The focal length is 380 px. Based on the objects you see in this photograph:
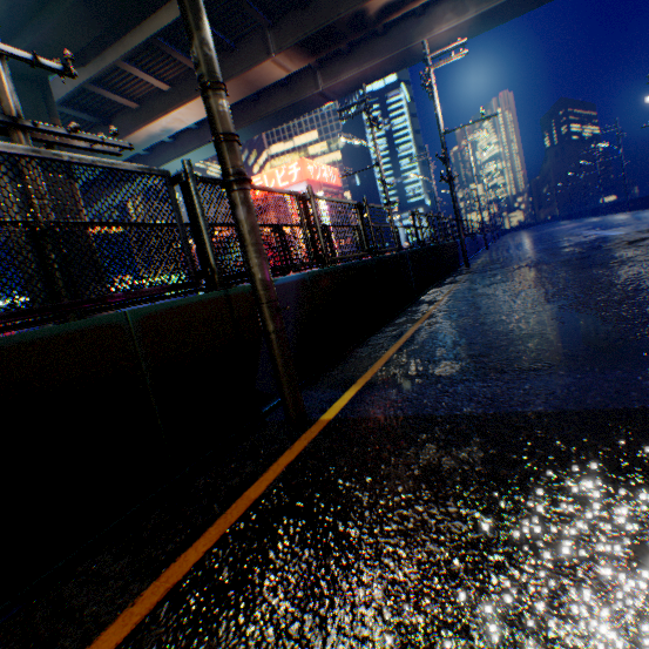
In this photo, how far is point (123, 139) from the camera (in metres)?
24.3

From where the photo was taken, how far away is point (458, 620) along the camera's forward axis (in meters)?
1.35

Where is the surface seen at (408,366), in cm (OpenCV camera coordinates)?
(100, 49, 439)

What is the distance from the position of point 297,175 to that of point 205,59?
70.2 metres

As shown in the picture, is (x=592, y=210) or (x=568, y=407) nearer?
(x=568, y=407)

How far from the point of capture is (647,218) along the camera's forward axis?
21.0 meters

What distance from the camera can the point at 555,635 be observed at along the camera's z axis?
48.0 inches

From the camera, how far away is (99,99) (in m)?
22.1

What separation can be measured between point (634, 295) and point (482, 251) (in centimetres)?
2570

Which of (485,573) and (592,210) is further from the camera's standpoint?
(592,210)

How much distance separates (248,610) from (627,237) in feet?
54.7

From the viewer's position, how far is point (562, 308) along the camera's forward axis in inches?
210

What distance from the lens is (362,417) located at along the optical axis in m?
3.29

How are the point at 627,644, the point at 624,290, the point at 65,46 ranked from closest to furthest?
the point at 627,644 < the point at 624,290 < the point at 65,46

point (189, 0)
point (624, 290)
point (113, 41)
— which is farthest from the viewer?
point (113, 41)

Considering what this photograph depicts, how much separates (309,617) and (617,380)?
2.70 meters

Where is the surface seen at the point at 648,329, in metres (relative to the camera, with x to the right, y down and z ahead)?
(3.26, 0.04, 3.67)

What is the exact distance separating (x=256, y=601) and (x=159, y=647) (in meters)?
0.39

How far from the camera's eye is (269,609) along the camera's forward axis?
161cm

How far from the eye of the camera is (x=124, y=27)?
623 inches

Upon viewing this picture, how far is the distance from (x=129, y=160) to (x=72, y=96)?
10.2 meters

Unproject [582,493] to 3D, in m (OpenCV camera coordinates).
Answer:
(1.23, 0.80, 1.78)
